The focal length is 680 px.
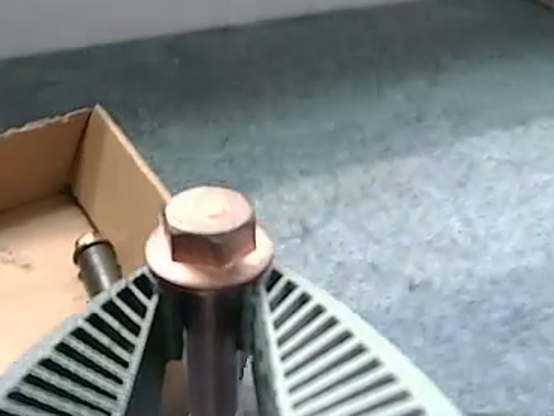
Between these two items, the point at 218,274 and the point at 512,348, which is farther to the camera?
the point at 512,348

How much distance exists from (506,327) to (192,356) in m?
0.272

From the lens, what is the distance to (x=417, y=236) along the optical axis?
39.4 centimetres

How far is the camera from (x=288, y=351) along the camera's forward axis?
0.096 metres

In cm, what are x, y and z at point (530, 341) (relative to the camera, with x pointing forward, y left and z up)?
(35.5, -12.5, -6.6)

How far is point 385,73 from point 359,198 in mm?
140

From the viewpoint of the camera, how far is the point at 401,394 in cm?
8.7

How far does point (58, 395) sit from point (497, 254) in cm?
33.9

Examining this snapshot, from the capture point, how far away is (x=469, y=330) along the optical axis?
0.354 metres

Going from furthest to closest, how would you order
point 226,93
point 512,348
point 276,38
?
point 276,38, point 226,93, point 512,348

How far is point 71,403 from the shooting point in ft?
0.287

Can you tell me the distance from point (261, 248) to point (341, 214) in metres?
0.288

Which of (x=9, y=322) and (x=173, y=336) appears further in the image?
(x=9, y=322)

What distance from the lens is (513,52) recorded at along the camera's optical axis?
21.78 inches

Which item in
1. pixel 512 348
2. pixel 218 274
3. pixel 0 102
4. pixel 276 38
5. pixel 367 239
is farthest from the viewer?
pixel 276 38

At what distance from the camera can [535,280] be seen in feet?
1.260

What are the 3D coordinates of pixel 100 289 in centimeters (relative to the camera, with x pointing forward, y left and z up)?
(31.8, 8.3, -3.8)

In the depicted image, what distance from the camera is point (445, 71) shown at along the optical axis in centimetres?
52.1

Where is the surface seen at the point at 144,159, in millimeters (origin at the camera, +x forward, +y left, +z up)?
(408, 80, 29)

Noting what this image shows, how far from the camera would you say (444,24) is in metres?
0.571

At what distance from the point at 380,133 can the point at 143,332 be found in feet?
1.214

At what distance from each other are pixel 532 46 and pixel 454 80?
98 millimetres

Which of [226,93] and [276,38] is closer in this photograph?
[226,93]
